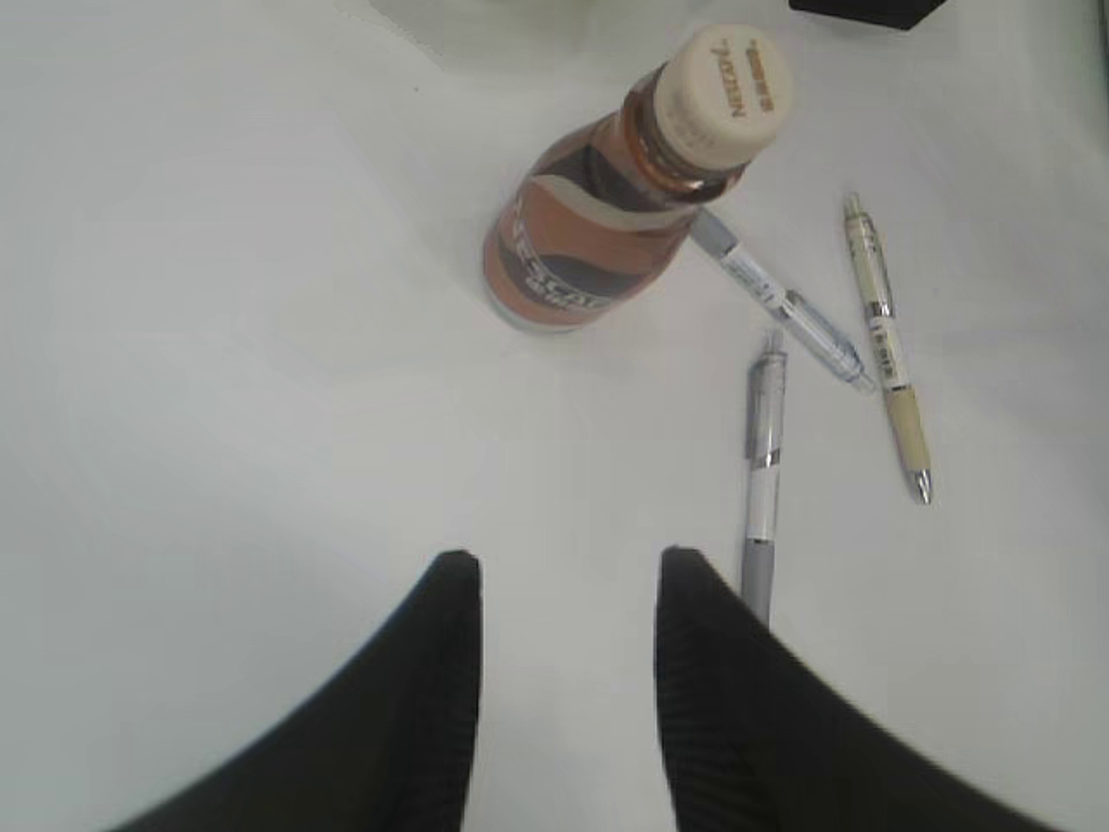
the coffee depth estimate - 0.256 m
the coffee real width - 0.047 m
